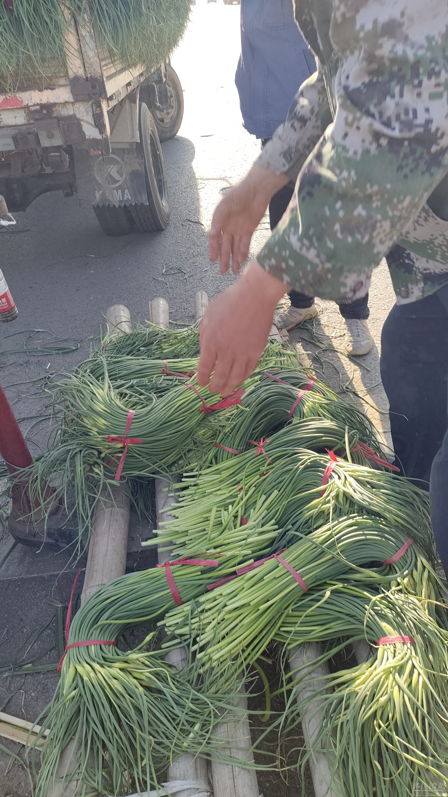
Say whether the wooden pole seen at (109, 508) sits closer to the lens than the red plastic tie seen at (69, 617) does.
no

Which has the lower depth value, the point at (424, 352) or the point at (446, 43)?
point at (446, 43)

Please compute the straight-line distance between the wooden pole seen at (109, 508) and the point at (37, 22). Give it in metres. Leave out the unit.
1.35

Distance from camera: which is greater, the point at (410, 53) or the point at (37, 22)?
point at (37, 22)

